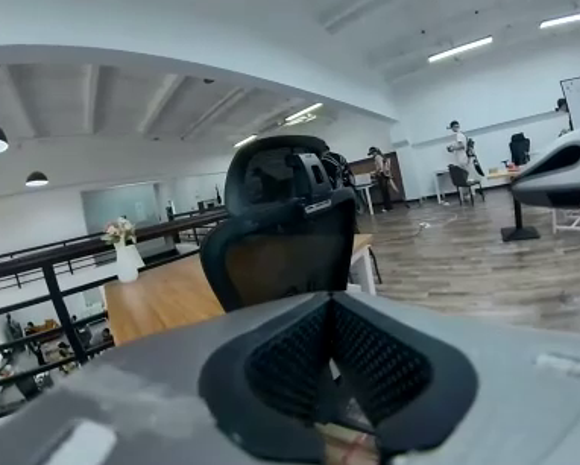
Can you tell if the point at <315, 145> is closer to the camera than the point at <231, 262>?
no
From this vantage point, how far off is the chair @ <281, 222>?
499 mm
The point at <245, 291> — depth?
497 mm
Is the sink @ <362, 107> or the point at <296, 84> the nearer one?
This photo doesn't show any sink.
